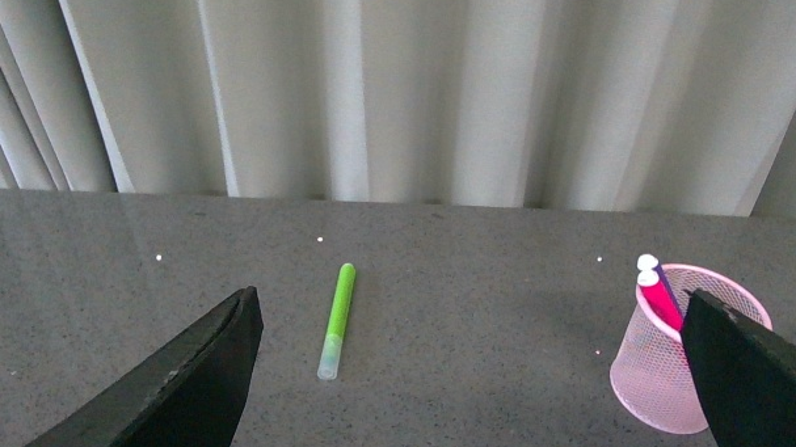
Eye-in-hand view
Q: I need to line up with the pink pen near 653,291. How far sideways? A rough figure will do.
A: right 16 cm
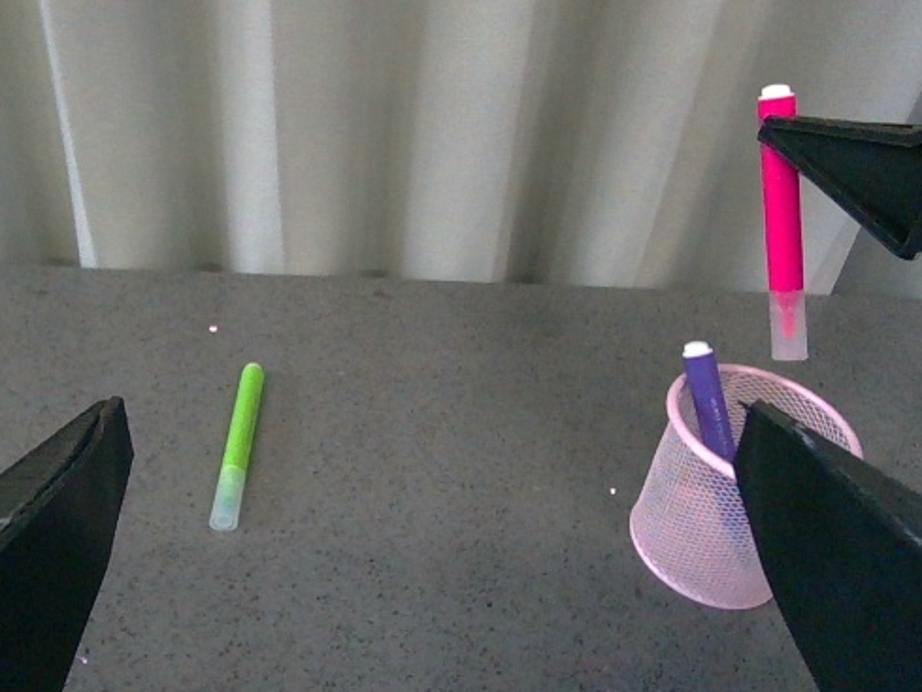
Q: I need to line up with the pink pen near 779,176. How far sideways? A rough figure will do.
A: right 16 cm
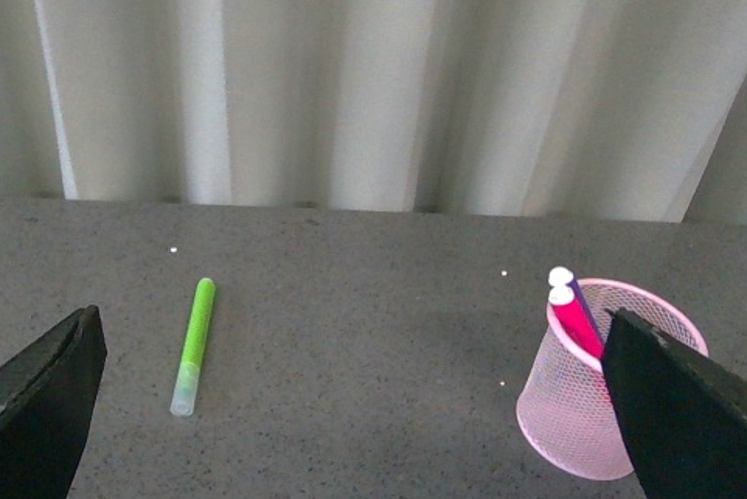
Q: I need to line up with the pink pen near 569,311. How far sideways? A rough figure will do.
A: right 16 cm
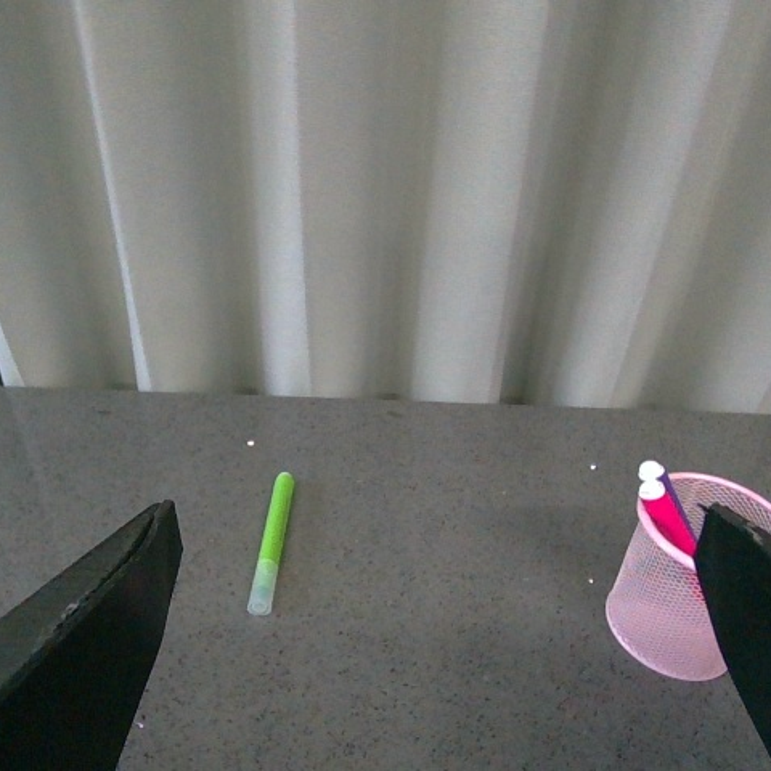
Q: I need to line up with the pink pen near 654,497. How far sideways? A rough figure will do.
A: right 16 cm
